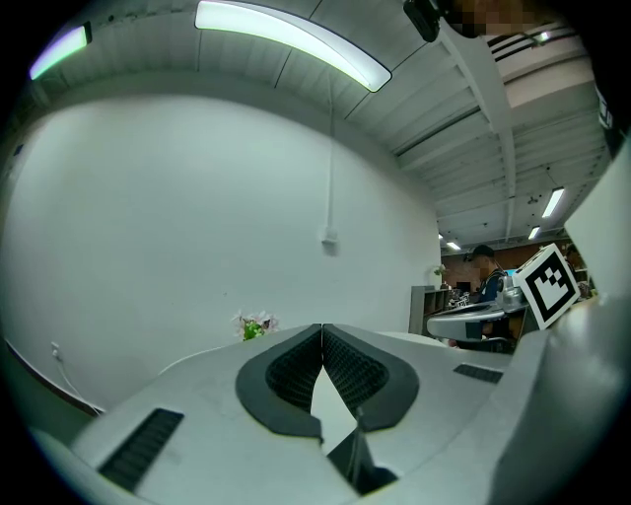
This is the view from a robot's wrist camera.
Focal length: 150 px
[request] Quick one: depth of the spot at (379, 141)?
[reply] Approximately 135.7 centimetres.
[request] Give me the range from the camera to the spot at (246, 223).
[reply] Roughly 66.9 centimetres from the viewpoint.
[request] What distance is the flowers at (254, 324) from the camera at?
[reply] Approximately 43.4 centimetres.
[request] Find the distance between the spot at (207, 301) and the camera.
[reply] About 54.4 centimetres.
